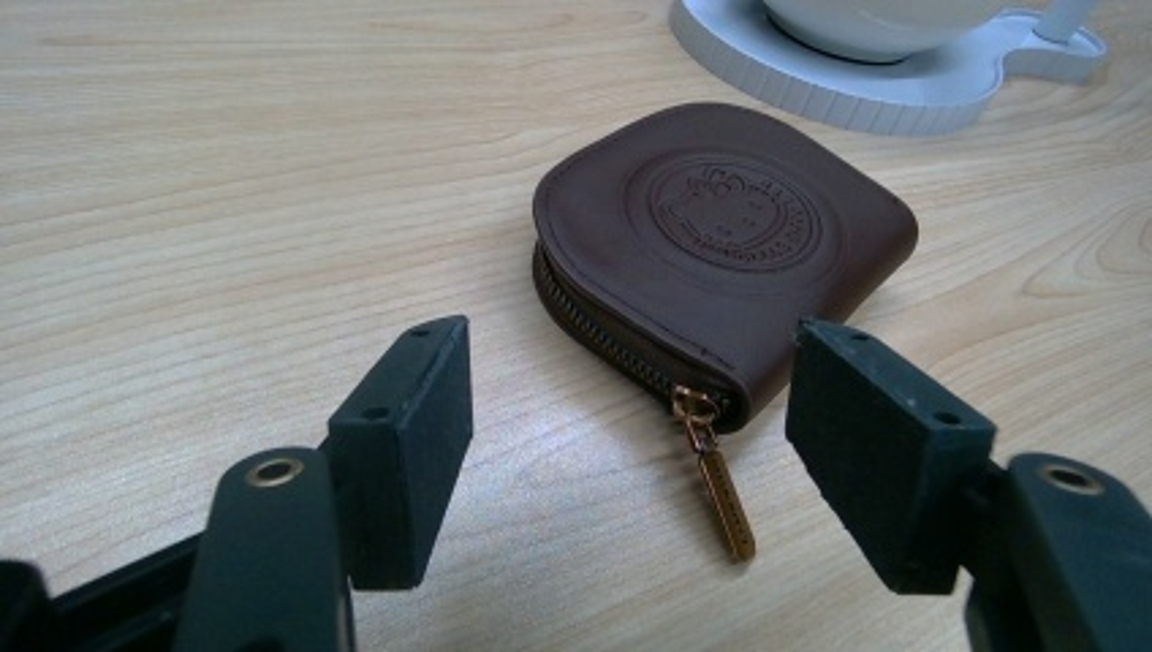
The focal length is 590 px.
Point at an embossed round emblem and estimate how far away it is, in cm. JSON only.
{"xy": [729, 210], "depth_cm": 16.6}
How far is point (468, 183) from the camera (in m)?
0.200
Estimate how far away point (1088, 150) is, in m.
0.282
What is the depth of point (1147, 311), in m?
0.208
